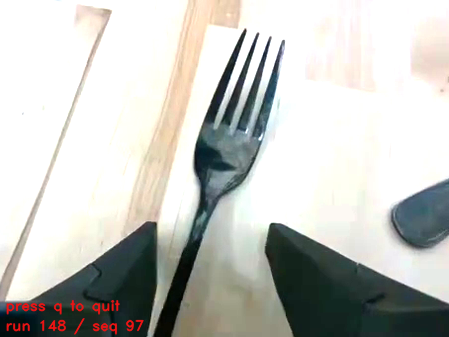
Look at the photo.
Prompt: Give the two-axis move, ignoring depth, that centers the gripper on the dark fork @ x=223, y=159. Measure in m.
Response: right by 0.003 m and up by 0.024 m

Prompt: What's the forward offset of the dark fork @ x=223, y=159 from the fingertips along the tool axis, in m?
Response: 0.010 m

